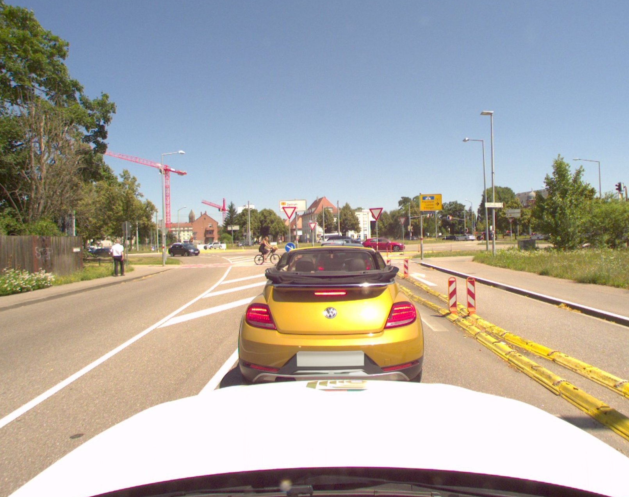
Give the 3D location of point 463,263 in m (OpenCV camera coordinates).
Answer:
(7.70, 0.75, 19.07)

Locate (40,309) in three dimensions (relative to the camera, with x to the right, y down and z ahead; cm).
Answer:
(-718, 158, 1041)

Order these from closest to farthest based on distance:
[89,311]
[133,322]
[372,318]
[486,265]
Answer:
[372,318] < [133,322] < [89,311] < [486,265]

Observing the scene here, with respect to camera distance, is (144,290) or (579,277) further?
(144,290)

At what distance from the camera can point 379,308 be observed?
3.45 meters

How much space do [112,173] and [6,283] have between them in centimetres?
1303

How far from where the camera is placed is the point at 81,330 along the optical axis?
742cm

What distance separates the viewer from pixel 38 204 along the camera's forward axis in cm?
1831

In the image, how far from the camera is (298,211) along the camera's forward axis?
25701 mm

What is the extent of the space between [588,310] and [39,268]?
1867 centimetres

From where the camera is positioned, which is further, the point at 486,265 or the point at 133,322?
the point at 486,265

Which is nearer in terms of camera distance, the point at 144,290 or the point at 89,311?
the point at 89,311

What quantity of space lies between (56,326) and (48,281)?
911 centimetres

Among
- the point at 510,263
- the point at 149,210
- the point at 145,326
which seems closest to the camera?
the point at 145,326

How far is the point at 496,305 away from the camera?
8219 millimetres

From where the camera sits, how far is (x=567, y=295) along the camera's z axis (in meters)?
8.60

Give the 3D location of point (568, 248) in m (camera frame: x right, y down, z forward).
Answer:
(15.08, 0.02, 21.70)

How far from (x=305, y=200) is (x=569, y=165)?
16.5 metres

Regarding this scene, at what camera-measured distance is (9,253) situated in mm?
14464

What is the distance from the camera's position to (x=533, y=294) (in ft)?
30.4

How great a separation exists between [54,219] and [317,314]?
1983 cm

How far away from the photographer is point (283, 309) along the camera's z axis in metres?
3.50

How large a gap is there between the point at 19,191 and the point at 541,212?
2822cm
